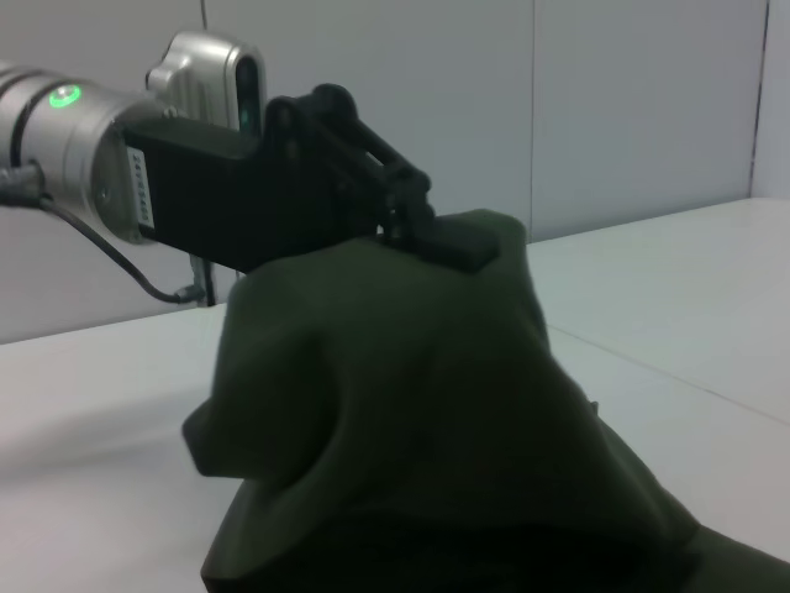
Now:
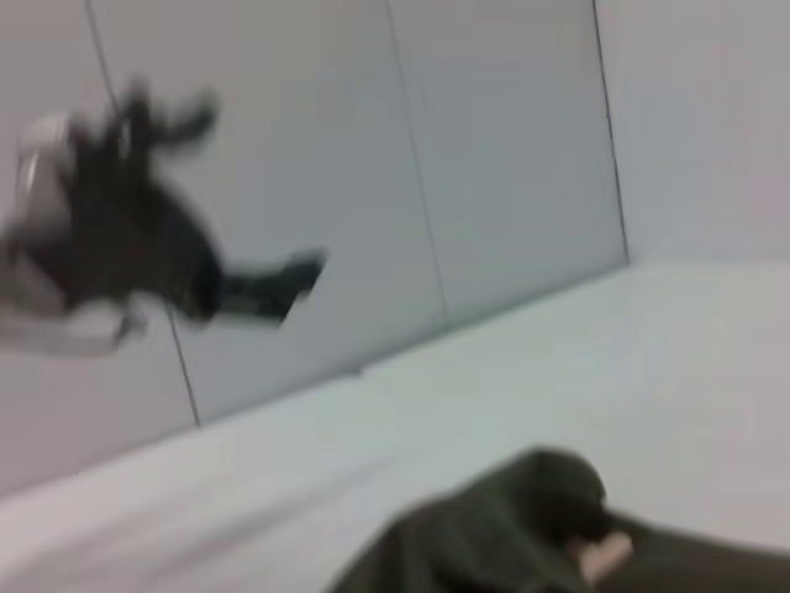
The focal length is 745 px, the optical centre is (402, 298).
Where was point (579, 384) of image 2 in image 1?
[676, 336]
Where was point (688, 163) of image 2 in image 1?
out of view
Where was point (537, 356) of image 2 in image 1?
[628, 290]
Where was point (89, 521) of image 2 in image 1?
[104, 390]
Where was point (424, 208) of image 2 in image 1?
[528, 95]
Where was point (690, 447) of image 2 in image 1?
out of view
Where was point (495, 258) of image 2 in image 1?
[598, 167]
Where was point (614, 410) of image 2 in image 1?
[716, 378]
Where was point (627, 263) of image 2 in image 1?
[749, 196]
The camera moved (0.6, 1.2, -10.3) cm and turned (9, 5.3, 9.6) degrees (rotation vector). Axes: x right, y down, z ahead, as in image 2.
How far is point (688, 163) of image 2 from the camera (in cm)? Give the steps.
In image 1: out of view, so can't triangulate
Estimated depth ~ 115.6 cm
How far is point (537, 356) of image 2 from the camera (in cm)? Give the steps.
In image 1: (628, 290)
Lens distortion: small
Without the rotation = (628, 290) rotated by (-9, -5.3, -9.6) degrees = (561, 375)
Parallax in x = 561 - 537 = 24 px
Pixels from centre = 561 - 402 = 159 px
Depth = (focal length * move right - pixels from centre * move ahead) / parallax = (745 * 0.6 - 159 * (-10.3)) / 24 = (447 - (-1637.7)) / 24 = 2084.7 / 24 = 86.9 cm
